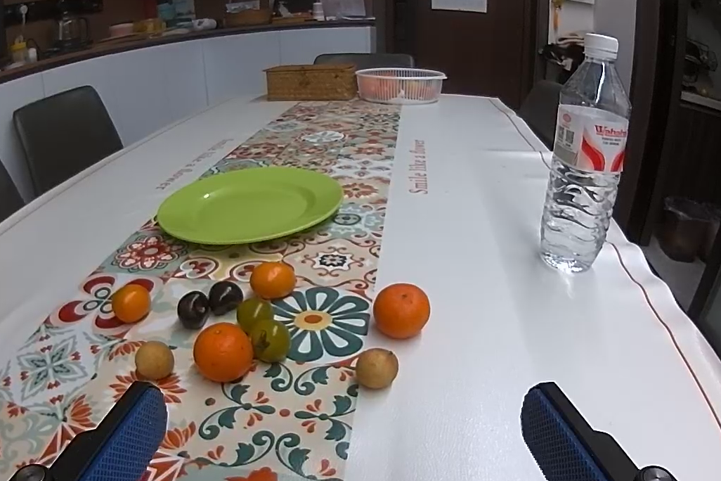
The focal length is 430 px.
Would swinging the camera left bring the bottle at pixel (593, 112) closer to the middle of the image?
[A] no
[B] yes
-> A
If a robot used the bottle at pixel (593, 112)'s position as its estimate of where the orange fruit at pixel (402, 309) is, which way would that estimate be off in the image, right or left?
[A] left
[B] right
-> B
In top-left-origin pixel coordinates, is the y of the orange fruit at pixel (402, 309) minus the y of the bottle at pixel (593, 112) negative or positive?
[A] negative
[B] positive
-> B
